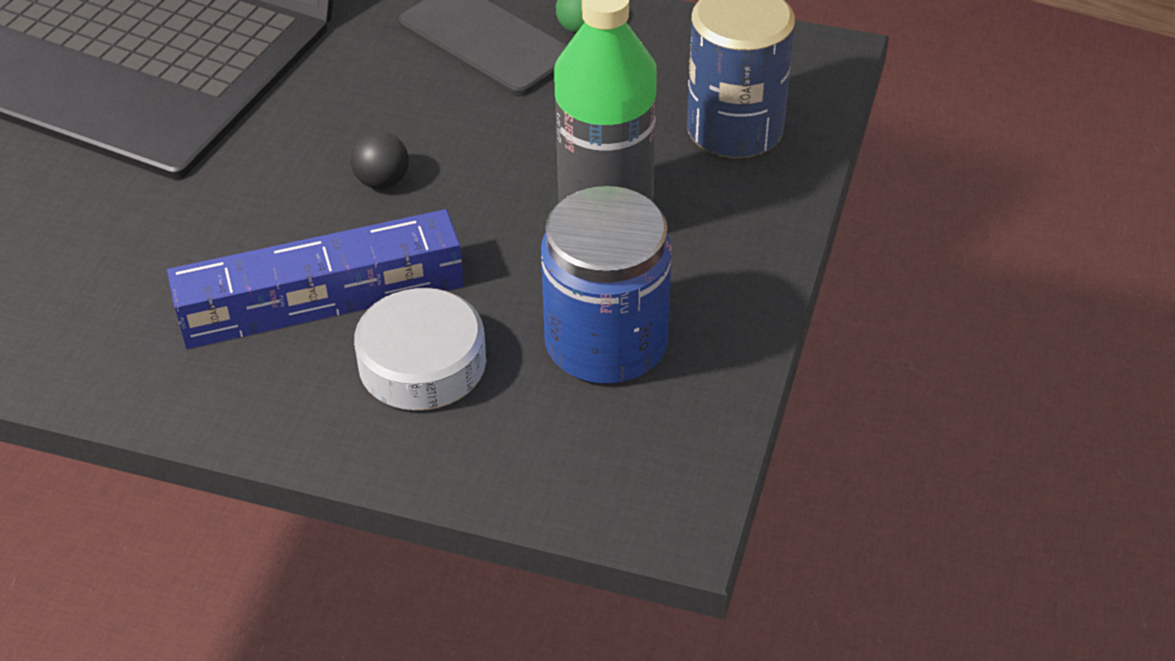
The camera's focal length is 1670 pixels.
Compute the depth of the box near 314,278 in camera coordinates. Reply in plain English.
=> Measured from the camera, the box near 314,278 is 1.12 metres away.
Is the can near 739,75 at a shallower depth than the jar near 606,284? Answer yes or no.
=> no
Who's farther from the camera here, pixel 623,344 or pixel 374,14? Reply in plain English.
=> When pixel 623,344 and pixel 374,14 are compared by camera distance, the farther is pixel 374,14.
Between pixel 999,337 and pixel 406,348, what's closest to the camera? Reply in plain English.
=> Between pixel 999,337 and pixel 406,348, the one closer to the camera is pixel 406,348.
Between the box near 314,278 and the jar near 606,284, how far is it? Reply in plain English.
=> The direct distance between the jar near 606,284 and the box near 314,278 works out to 0.21 metres.
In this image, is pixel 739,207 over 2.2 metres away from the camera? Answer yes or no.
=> no
